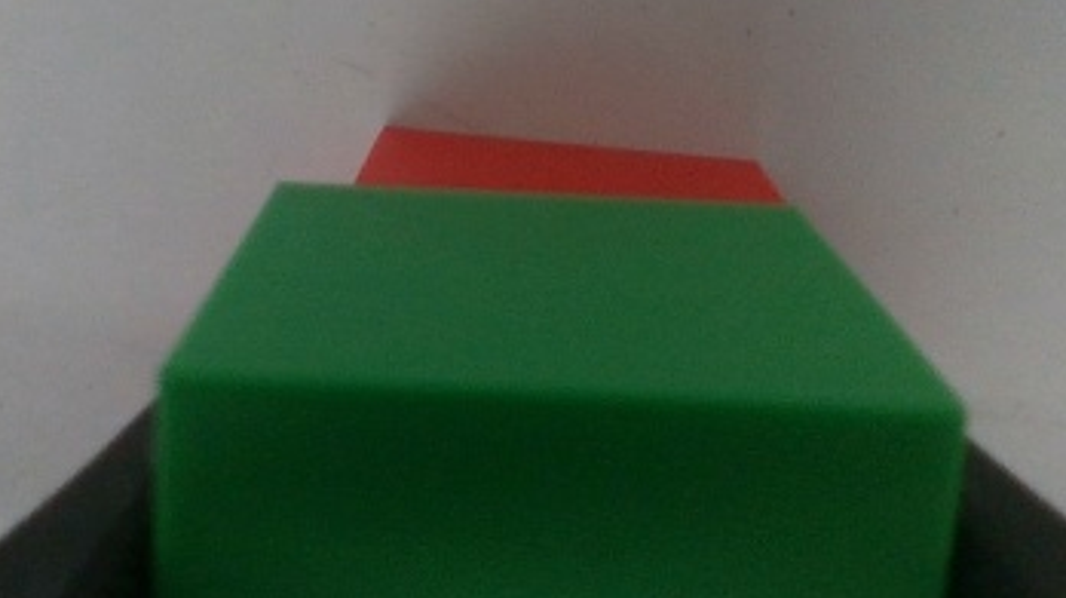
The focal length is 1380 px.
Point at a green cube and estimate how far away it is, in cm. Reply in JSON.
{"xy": [559, 449], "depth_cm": 8.1}
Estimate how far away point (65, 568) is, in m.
0.09
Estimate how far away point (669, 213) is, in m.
0.12
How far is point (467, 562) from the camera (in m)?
0.08
